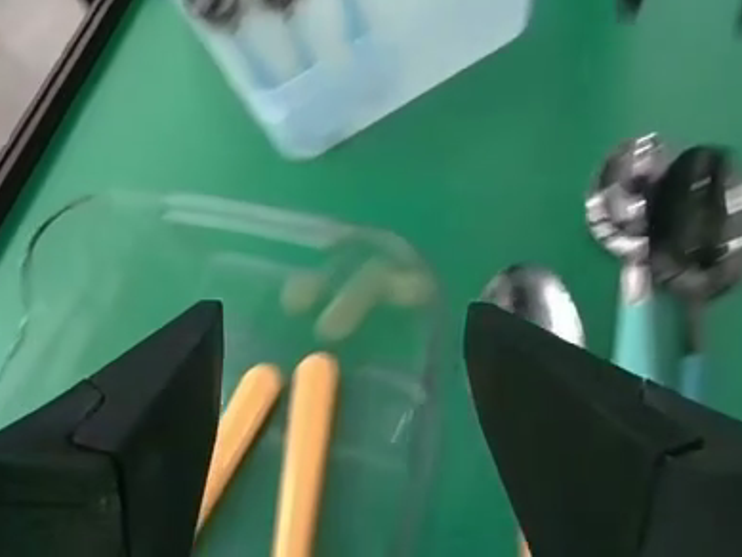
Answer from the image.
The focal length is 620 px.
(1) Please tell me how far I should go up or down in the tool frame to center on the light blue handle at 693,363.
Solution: 8.1 cm down.
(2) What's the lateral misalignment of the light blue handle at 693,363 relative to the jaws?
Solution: 15.0 cm right.
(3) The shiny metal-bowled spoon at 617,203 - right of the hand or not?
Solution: Yes.
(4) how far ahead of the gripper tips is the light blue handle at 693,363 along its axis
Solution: Approximately 11.3 cm.
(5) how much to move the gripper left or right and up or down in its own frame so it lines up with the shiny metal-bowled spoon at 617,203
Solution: 13.7 cm right; 3.3 cm down.
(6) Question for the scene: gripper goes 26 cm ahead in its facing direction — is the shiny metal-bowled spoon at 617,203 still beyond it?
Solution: No.
